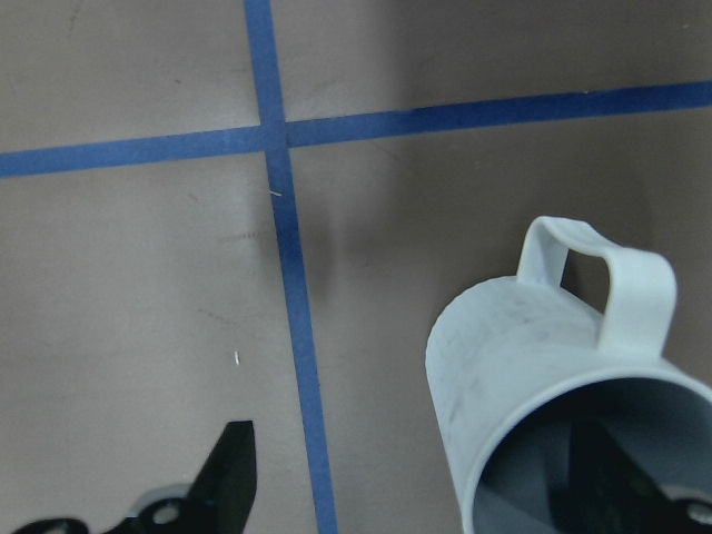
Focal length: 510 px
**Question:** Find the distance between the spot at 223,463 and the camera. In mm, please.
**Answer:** 123 millimeters.

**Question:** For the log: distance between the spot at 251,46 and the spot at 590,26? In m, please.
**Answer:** 0.120 meters.

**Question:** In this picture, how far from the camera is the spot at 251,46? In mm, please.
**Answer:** 181 millimeters.

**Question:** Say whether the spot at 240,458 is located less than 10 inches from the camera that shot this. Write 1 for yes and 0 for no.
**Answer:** 1

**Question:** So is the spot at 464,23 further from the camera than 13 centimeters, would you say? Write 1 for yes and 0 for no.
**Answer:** 1

